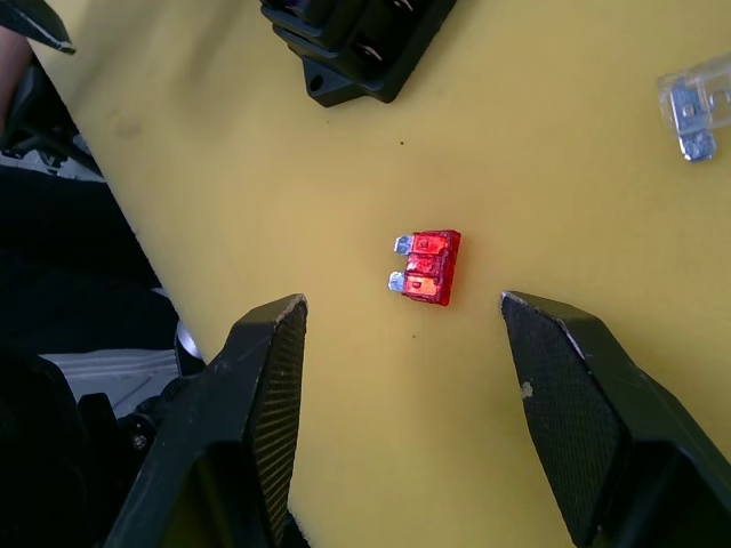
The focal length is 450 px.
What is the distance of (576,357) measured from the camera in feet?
0.231

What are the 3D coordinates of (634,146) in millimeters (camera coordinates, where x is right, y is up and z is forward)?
(54, 25, 90)

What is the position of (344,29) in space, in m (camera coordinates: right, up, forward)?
(-0.006, 0.069, 0.126)

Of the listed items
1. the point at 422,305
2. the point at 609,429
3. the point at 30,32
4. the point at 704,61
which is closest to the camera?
the point at 609,429

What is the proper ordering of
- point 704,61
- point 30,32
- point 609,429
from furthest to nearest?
point 30,32 → point 704,61 → point 609,429

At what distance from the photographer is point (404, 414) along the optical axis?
110 mm

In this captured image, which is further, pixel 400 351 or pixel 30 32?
pixel 30 32

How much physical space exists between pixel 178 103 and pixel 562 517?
219 mm

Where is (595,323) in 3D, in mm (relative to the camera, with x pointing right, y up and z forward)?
(40, -9, 78)

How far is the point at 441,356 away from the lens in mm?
109

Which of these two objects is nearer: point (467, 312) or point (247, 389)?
point (247, 389)

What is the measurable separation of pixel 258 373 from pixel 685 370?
7.2cm

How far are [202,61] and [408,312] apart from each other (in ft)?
0.533

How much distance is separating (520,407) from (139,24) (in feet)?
0.931

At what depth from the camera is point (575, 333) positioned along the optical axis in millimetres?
75

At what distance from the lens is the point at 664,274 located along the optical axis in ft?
0.267

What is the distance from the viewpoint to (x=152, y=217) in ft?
0.678

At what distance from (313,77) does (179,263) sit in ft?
0.310

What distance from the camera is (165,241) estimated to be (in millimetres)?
196

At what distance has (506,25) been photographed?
0.116 metres

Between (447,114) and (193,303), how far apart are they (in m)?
0.120

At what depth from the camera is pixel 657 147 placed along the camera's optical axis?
0.287 feet

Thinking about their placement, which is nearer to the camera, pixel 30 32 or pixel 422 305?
pixel 422 305
